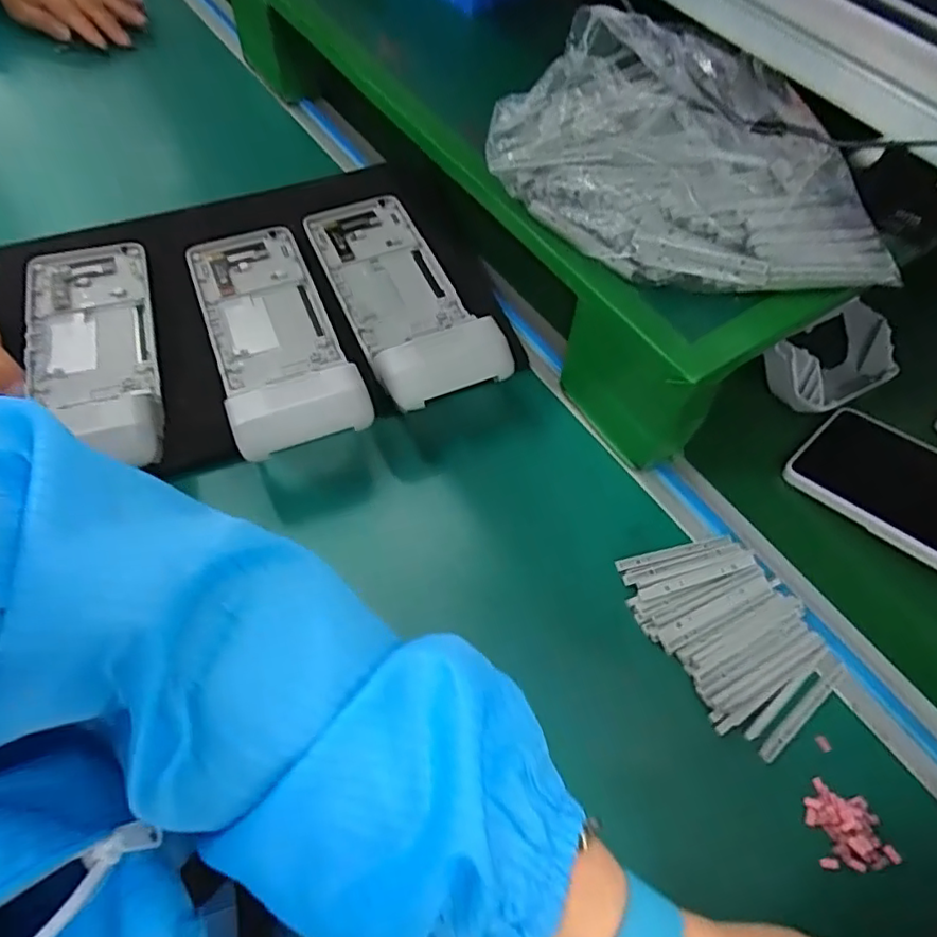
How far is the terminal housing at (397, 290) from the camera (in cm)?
45.6
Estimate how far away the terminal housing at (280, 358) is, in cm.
43.1
